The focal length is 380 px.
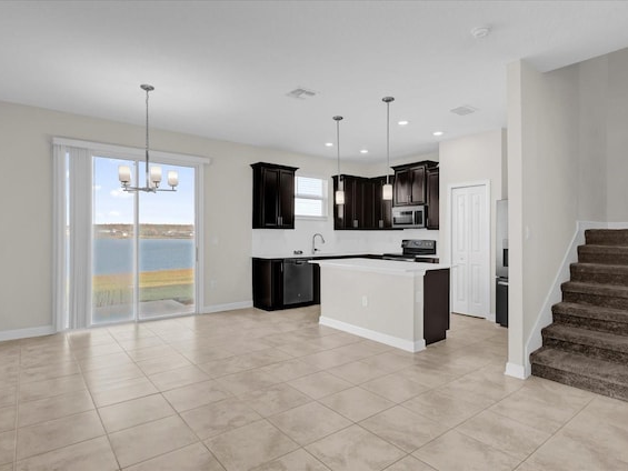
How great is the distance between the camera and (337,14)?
2742 mm

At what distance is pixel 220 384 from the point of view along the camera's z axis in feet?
10.7

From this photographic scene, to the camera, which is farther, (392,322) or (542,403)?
(392,322)

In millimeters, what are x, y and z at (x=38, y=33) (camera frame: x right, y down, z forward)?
(-2189, -1604, 3047)

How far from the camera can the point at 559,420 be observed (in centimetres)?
256

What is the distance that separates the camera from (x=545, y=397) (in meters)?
2.94

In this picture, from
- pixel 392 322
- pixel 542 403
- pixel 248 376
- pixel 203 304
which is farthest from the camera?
pixel 203 304

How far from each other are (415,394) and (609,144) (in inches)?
176

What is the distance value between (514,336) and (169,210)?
5.00 meters

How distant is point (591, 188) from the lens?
4.65 m

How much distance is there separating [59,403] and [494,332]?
15.6 ft

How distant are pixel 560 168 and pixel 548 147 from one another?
14.8 inches

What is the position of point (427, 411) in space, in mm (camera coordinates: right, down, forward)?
(823, 1278, 2708)

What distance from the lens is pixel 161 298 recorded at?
19.4 feet

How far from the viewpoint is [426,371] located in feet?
11.5

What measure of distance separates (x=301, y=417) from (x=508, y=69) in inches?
139

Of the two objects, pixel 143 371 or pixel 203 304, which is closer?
pixel 143 371

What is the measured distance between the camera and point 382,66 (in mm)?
3572

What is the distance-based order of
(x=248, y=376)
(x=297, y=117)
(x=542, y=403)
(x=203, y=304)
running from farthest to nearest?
1. (x=203, y=304)
2. (x=297, y=117)
3. (x=248, y=376)
4. (x=542, y=403)

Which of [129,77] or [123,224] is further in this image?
[123,224]

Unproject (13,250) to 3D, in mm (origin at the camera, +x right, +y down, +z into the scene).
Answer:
(-3686, 184, 4721)

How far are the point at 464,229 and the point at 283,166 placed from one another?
330cm

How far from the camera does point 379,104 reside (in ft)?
15.2
